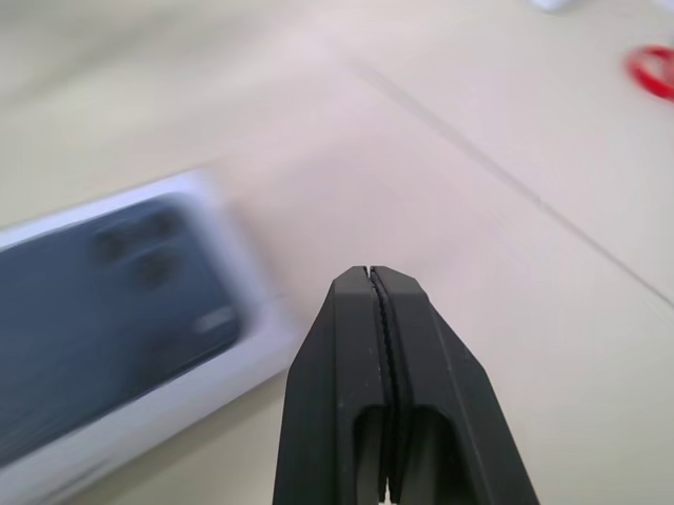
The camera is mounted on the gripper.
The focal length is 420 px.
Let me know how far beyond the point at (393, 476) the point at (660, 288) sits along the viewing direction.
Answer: 0.165 meters, approximately.
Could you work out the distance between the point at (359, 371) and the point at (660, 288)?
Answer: I'd say 0.247 meters.
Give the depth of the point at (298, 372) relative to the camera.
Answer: Depth: 0.066 meters.
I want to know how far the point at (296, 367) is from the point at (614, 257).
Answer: Looks like 0.241 meters.
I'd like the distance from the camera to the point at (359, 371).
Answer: Its depth is about 0.062 meters.
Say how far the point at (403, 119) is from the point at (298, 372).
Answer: About 0.243 meters apart.
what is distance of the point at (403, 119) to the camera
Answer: The point at (403, 119) sits about 0.277 meters away.
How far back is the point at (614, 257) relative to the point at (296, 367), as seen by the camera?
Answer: My estimate is 0.171 meters.
